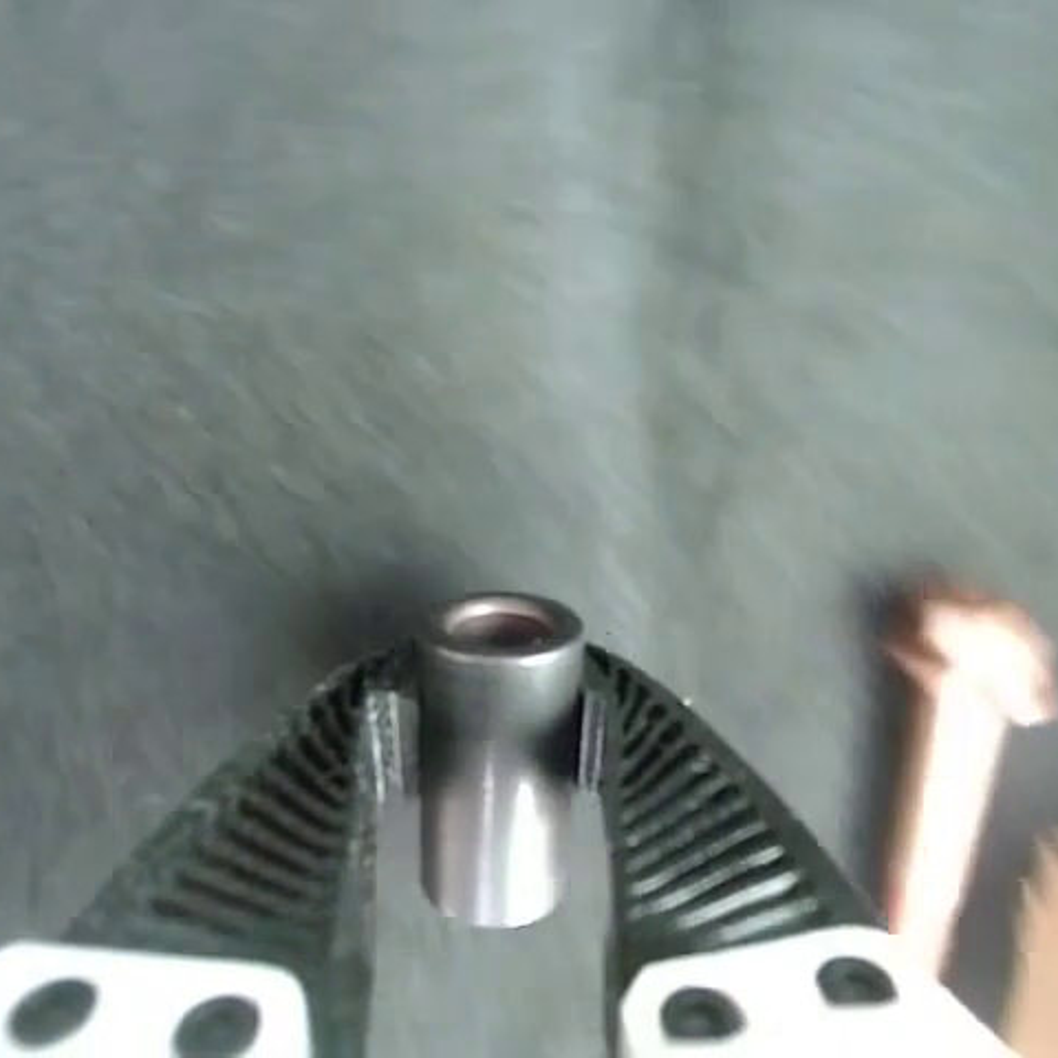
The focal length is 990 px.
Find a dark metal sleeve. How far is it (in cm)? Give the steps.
Position in the image: (497, 761)
Endpoints: (501, 594), (501, 926)
Span in the image = 926 - 594 = 332 px
Real span: about 4.3 cm
Depth = focal length * real span / span in the image = 990 * 4.3 / 332 = 12.8 cm
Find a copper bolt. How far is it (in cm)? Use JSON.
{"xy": [955, 750], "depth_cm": 17.7}
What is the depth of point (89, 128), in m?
0.121
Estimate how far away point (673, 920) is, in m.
0.086
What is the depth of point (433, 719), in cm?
12.2
